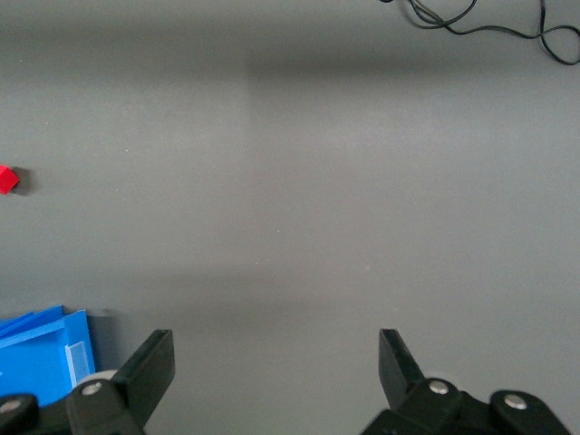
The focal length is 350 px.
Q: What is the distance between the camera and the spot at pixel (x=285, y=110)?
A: Roughly 58.9 centimeters.
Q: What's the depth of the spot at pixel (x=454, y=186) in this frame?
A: Roughly 59.0 centimeters.
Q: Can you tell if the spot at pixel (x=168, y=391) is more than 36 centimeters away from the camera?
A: Yes.
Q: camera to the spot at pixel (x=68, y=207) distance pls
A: Roughly 62.0 centimeters.
